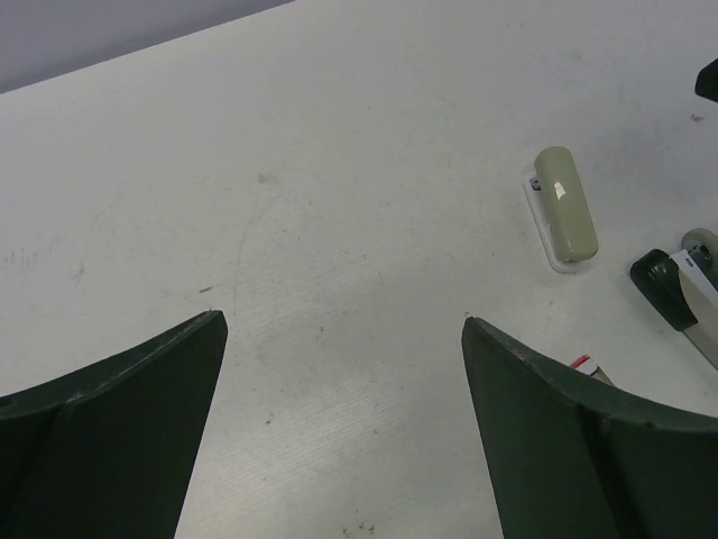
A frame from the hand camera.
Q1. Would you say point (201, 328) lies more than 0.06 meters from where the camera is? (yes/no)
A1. Yes.

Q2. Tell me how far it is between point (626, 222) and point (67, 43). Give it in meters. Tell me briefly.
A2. Looks like 0.650 meters.

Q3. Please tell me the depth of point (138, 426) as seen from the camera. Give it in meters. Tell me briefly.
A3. 0.094 meters or so.

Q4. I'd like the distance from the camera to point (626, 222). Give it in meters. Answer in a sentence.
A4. The depth is 0.403 meters.

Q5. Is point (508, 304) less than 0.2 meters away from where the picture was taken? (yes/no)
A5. No.

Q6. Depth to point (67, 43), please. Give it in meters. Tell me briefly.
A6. About 0.524 meters from the camera.

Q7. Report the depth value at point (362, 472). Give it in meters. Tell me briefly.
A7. Depth: 0.324 meters.

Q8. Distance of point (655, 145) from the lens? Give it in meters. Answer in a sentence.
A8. I'd estimate 0.441 meters.

